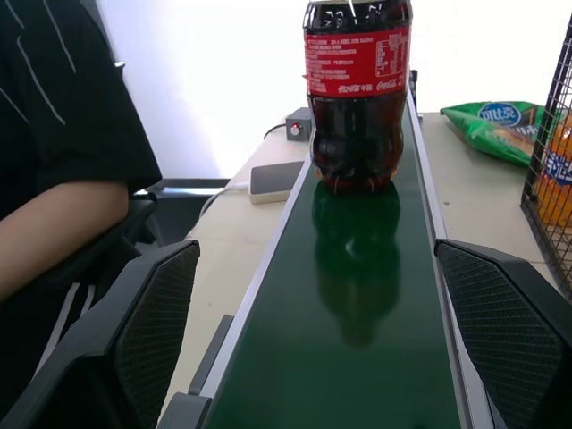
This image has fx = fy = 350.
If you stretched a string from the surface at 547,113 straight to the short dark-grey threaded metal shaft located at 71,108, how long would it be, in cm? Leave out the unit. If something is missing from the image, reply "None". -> None
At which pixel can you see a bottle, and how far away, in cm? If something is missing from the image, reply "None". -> 357,99, 20.5 cm
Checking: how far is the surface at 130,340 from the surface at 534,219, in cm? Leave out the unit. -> 34.7
